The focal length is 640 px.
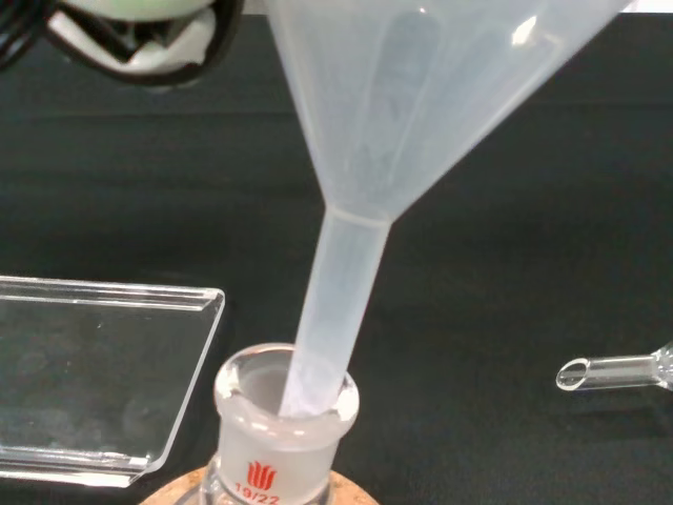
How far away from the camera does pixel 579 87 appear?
55.2 cm

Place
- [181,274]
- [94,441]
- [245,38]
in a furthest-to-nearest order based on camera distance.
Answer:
[245,38] > [181,274] > [94,441]

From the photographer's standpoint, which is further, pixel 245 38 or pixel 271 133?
pixel 245 38

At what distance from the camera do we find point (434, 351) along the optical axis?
0.264 meters

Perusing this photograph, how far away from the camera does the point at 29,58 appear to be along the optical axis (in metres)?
0.599

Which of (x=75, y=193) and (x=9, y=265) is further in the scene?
(x=75, y=193)

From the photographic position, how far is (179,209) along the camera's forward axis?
0.362 meters

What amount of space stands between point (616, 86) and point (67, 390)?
502 millimetres

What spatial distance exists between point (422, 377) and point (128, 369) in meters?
0.114

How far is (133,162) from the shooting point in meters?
0.414

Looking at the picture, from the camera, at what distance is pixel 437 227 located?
0.350m

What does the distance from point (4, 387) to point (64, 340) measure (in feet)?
0.099

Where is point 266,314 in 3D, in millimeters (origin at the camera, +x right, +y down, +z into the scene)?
(-32, 27, 284)

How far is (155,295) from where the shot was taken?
291mm

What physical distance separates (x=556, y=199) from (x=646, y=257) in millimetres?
68

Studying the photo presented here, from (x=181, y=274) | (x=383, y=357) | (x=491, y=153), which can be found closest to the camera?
(x=383, y=357)

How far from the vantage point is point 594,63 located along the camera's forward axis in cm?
61.3

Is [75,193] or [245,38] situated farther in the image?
[245,38]

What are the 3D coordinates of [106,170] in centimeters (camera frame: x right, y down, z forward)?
(-14.5, -5.2, 40.3)

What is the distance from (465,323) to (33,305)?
0.188 meters

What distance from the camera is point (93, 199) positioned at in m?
0.372

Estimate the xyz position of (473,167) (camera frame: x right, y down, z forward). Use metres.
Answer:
(0.086, -0.055, 0.415)

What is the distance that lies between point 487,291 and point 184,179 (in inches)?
7.86
